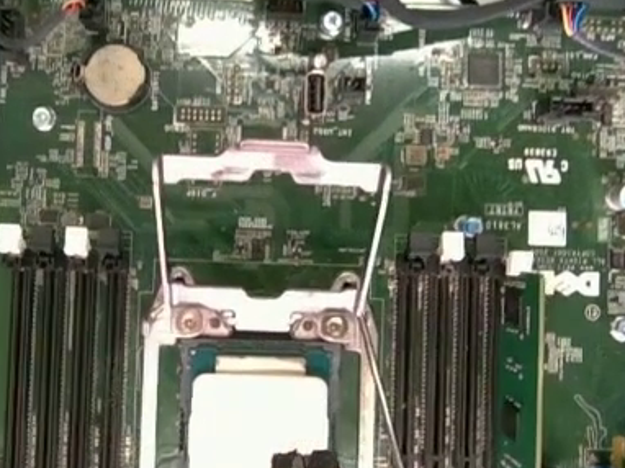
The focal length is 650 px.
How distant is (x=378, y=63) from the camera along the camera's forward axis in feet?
0.716

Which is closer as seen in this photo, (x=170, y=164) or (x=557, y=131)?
(x=170, y=164)

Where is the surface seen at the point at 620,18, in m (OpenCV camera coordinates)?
(0.106, -0.074, 0.226)

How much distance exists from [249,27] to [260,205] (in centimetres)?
6.0

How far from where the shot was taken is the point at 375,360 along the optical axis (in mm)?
213

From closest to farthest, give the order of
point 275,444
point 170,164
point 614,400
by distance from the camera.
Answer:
point 170,164
point 275,444
point 614,400

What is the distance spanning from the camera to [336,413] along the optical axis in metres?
0.212

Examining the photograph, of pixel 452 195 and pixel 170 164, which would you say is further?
pixel 452 195

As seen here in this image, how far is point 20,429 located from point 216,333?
0.070m

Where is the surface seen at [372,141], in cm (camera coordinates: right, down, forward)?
(2.0, -3.1, 21.8)

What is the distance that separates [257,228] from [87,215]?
0.056m

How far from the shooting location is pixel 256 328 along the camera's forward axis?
20.7 centimetres

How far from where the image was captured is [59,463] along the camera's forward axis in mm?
205

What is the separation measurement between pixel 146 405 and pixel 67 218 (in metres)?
0.066

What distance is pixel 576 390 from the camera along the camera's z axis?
0.223m

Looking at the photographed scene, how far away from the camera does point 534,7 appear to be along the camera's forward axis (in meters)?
0.218

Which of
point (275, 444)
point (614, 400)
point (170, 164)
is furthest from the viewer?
point (614, 400)

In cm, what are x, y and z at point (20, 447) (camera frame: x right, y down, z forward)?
(-9.3, 6.8, 20.3)

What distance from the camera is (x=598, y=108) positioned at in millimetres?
220

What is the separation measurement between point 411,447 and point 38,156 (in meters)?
0.154

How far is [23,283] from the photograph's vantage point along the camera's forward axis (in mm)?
202

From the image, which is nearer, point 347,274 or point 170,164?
point 170,164

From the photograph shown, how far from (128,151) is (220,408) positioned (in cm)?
8.8
